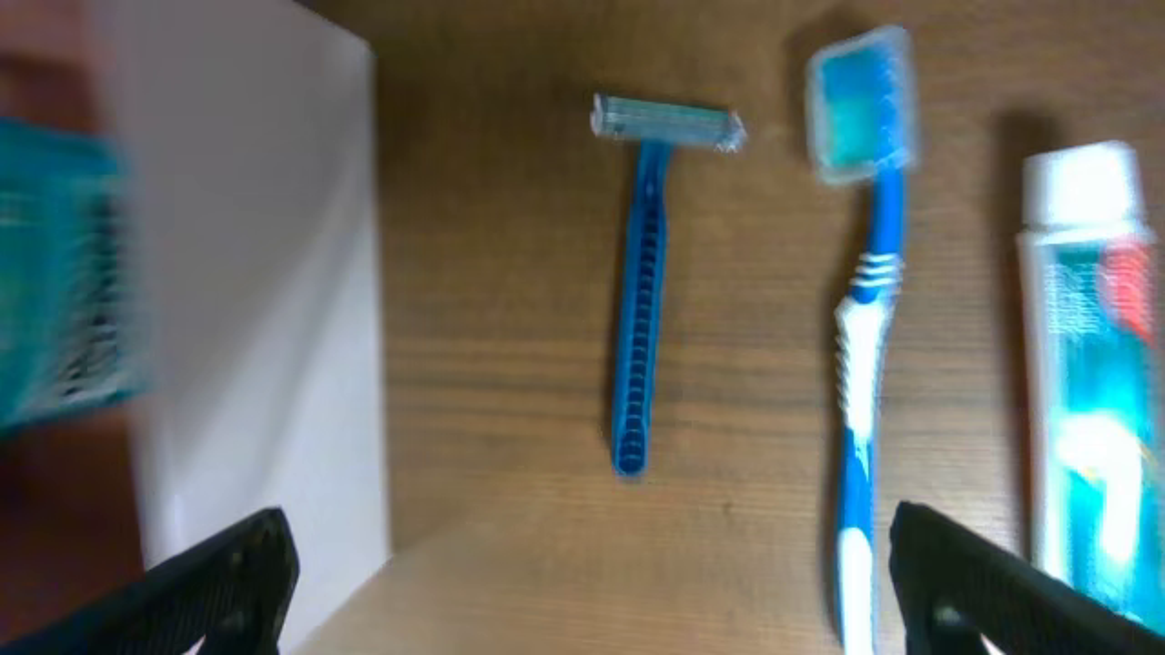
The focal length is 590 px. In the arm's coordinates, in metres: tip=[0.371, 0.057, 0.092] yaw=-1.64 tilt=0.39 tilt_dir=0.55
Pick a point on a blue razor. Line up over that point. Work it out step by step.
Blue razor: at (658, 124)
Going straight down, the gripper lands at: (649, 399)
Offset right in the picture ~ 0.002 m
Offset up in the picture ~ 0.082 m
Picture right, in the arm's axes = (cos(yaw), sin(yaw)) = (cos(-1.64), sin(-1.64)) = (-0.069, -0.998)
Picture up, in the arm's axes = (-sin(yaw), cos(yaw)) = (0.998, -0.069)
Move = offset right * picture right + offset up * picture up = 0.002 * (-0.069, -0.998) + 0.082 * (0.998, -0.069) = (0.082, -0.008) m
Goal = tip + move = (0.371, 0.057) + (0.082, -0.008) = (0.453, 0.049) m
Length of the move = sqrt(0.082**2 + (-0.008)**2) = 0.082 m
Already lined up (within 0.02 m)? 0.082 >= 0.02, so no
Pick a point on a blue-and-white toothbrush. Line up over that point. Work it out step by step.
Blue-and-white toothbrush: at (860, 97)
Going straight down, the gripper lands at: (649, 399)
Offset right in the picture ~ 0.056 m
Offset up in the picture ~ 0.088 m
Picture right, in the arm's axes = (cos(yaw), sin(yaw)) = (cos(-1.64), sin(-1.64)) = (-0.069, -0.998)
Picture up, in the arm's axes = (-sin(yaw), cos(yaw)) = (0.998, -0.069)
Move = offset right * picture right + offset up * picture up = 0.056 * (-0.069, -0.998) + 0.088 * (0.998, -0.069) = (0.084, -0.062) m
Goal = tip + move = (0.371, 0.057) + (0.084, -0.062) = (0.455, -0.005) m
Length of the move = sqrt(0.084**2 + (-0.062)**2) = 0.104 m
Already lined up (within 0.02 m)? 0.104 >= 0.02, so no
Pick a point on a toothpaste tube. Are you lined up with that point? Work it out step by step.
Toothpaste tube: at (1085, 242)
Going straight down, the gripper lands at: (649, 399)
Offset right in the picture ~ 0.107 m
Offset up in the picture ~ 0.050 m
Picture right, in the arm's axes = (cos(yaw), sin(yaw)) = (cos(-1.64), sin(-1.64)) = (-0.069, -0.998)
Picture up, in the arm's axes = (-sin(yaw), cos(yaw)) = (0.998, -0.069)
Move = offset right * picture right + offset up * picture up = 0.107 * (-0.069, -0.998) + 0.050 * (0.998, -0.069) = (0.043, -0.110) m
Goal = tip + move = (0.371, 0.057) + (0.043, -0.110) = (0.414, -0.053) m
Length of the move = sqrt(0.043**2 + (-0.110)**2) = 0.118 m
Lined up (within 0.02 m)? 0.118 >= 0.02, so no
